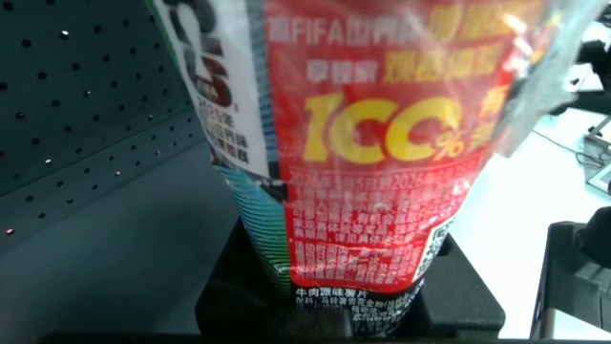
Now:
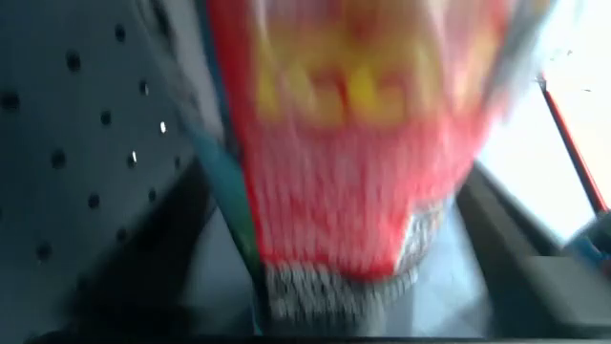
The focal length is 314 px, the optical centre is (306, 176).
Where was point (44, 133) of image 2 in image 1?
[157, 64]
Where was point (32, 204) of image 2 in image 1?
[145, 85]
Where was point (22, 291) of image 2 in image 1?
[131, 111]
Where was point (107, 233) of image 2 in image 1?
[161, 110]
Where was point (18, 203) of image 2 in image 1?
[142, 82]
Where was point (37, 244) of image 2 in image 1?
[141, 98]
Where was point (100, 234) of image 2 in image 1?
[159, 108]
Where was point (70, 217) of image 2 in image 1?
[153, 95]
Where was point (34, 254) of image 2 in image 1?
[139, 101]
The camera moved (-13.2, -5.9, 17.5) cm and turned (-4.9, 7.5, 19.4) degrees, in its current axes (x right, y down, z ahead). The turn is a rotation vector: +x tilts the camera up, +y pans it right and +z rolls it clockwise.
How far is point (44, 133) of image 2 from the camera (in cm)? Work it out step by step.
Match in image 1: (157, 64)
Lens distortion: small
Corrected for the turn = (157, 64) rotated by (4.9, -7.5, -19.4) degrees = (60, 93)
Disparity in y = 93 - 133 = -40 px
Pixels from centre = 93 - 176 = -83 px
Depth = (focal length * move down - pixels from centre * move ahead) / disparity = (314 * (-5.9) - (-83) * 17.5) / (-40) = (-1852.6 - (-1452.5)) / (-40) = -400.1 / (-40) = 10.0 cm
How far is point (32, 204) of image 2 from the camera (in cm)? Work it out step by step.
Match in image 1: (145, 85)
Lens distortion: small
Corrected for the turn = (145, 85) rotated by (4.9, -7.5, -19.4) degrees = (56, 120)
Disparity in y = 120 - 204 = -84 px
Pixels from centre = 120 - 176 = -56 px
Depth = (focal length * move down - pixels from centre * move ahead) / disparity = (314 * (-5.9) - (-56) * 17.5) / (-84) = (-1852.6 - (-980)) / (-84) = -872.6 / (-84) = 10.4 cm
